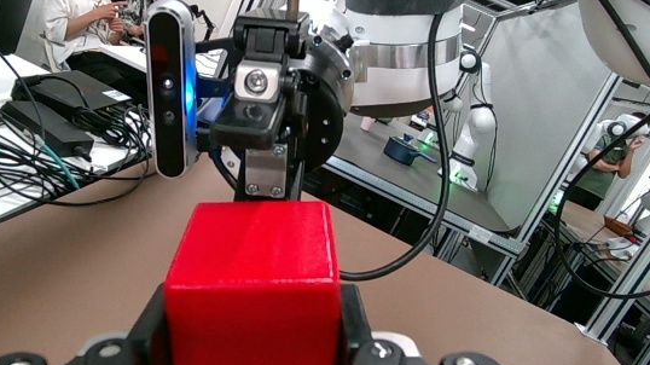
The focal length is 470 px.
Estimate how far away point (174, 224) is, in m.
0.847
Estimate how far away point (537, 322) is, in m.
1.131
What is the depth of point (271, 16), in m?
0.232
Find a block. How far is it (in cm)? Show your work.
Location: (253, 308)
Edge pixels: (166, 308), (340, 308)
Size in pixels = 340 - 166 = 174 px
Actual size ≈ 4.5 cm
Depth = focal length × actual size / size in pixels = 470 × 4.5 / 174 = 12.2 cm
